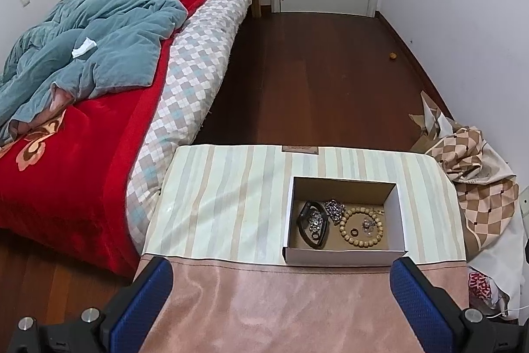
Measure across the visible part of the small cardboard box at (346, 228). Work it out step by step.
Real size ≈ 13.5 cm
Endpoints: (344, 266), (349, 180)
Size in the image = √((349 − 344)² + (266 − 180)²) = 86 px
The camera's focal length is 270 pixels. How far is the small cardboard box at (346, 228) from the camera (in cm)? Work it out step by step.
Depth = focal length × real size ÷ size in the image = 270 × 13.5 ÷ 86 = 42.4 cm
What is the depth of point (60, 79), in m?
0.535
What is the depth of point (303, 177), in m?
0.415
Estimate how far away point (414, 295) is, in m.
0.085
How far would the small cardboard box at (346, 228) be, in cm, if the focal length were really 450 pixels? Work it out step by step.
Depth = focal length × real size ÷ size in the image = 450 × 13.5 ÷ 86 = 70.6 cm
